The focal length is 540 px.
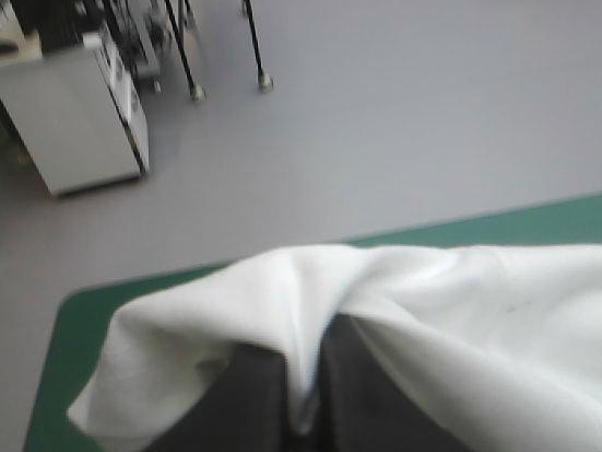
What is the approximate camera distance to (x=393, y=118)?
2.560 m

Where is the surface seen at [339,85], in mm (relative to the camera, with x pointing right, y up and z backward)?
(204, 749, -2851)

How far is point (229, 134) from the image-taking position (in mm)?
2671

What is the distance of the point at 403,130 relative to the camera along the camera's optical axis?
8.124ft

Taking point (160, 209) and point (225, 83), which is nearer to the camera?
point (160, 209)

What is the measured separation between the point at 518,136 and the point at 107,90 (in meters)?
1.720

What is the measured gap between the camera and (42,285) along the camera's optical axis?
2.069 meters

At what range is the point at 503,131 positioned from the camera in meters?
2.358

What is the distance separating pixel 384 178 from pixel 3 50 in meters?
1.550

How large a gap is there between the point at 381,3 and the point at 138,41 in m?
1.564

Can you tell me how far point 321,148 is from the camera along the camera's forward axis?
2475 mm

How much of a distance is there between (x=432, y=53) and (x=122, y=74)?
1636 millimetres

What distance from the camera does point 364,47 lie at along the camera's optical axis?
122.03 inches

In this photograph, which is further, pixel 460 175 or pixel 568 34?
pixel 568 34

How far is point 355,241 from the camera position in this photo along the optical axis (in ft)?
2.747

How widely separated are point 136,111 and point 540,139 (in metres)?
1.825

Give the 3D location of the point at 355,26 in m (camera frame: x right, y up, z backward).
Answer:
(0.339, 1.238, -3.305)

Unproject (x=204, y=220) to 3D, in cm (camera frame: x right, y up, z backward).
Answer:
(-39.6, 2.3, -222.8)

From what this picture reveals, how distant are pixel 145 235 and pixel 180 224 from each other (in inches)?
5.68

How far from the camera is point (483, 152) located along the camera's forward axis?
2.276 metres
